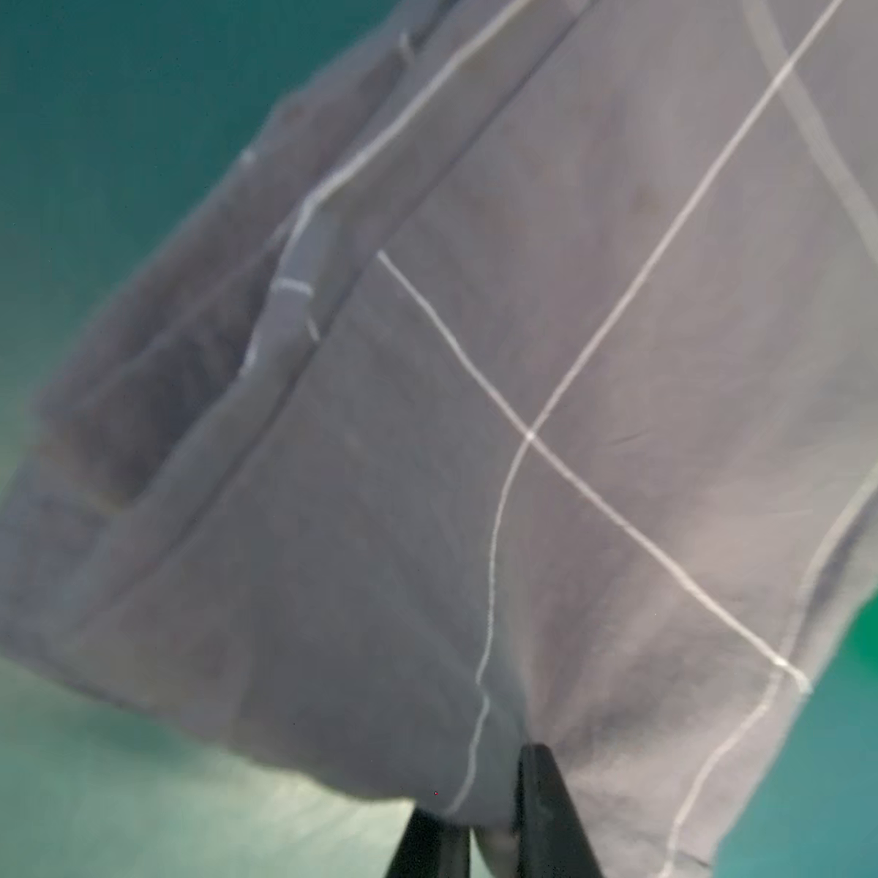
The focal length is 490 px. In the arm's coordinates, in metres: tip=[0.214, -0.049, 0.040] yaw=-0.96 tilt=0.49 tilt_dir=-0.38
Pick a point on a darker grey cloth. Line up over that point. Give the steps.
Darker grey cloth: at (647, 309)
Spot straight below the gripper: (456, 645)
Gap right in the picture ≈ 0.044 m
Gap up in the picture ≈ 0.074 m
Picture right, in the arm's axes = (cos(yaw), sin(yaw)) = (cos(-0.96), sin(-0.96)) = (0.574, -0.819)
Picture up, in the arm's axes = (-sin(yaw), cos(yaw)) = (0.819, 0.574)
Move = gap right × picture right + gap up × picture up = 0.044 × (0.574, -0.819) + 0.074 × (0.819, 0.574) = (0.086, 0.006) m
Target = tip + move = (0.214, -0.049) + (0.086, 0.006) = (0.300, -0.043) m
Length of the move = √(0.086² + 0.006²) = 0.086 m
Lined up before moving (within 0.02 m)? 0.086 ≥ 0.02, so no
